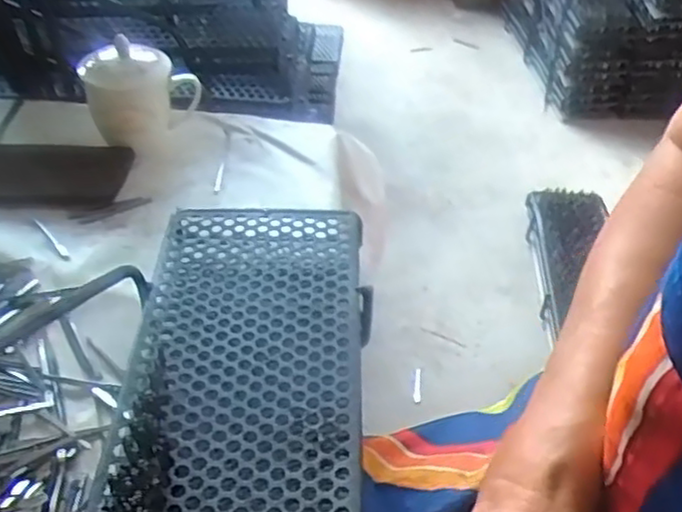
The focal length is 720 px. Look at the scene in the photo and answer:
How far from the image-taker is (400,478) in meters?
0.476

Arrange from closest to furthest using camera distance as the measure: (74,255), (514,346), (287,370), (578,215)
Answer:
(287,370)
(74,255)
(514,346)
(578,215)

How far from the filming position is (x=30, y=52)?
2.707 ft

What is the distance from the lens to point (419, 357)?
1259 mm

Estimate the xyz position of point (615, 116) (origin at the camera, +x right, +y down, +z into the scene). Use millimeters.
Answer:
(714, -363, 1868)

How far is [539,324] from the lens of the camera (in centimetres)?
133.8

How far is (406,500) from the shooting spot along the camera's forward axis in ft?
1.499

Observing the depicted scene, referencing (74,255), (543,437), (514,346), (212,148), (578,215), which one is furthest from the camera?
(578,215)

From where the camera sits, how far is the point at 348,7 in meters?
2.528

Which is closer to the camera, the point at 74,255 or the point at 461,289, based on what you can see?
the point at 74,255

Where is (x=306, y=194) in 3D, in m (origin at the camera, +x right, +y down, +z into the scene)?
(-0.034, -0.061, 0.715)

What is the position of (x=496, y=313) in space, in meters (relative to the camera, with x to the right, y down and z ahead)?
(0.297, 0.110, 1.372)

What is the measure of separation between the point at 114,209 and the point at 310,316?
0.934ft

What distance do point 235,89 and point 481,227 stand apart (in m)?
0.829

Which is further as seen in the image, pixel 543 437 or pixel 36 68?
pixel 36 68

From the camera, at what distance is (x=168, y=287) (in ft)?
1.667

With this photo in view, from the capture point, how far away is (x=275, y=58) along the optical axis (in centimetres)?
87.6

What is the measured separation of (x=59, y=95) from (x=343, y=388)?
63.1cm

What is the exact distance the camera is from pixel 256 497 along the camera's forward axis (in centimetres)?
38.8

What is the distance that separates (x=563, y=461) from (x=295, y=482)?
170 millimetres

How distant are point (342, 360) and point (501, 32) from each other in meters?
2.314

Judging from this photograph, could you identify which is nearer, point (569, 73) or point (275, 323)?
point (275, 323)

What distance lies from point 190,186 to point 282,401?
1.107 feet
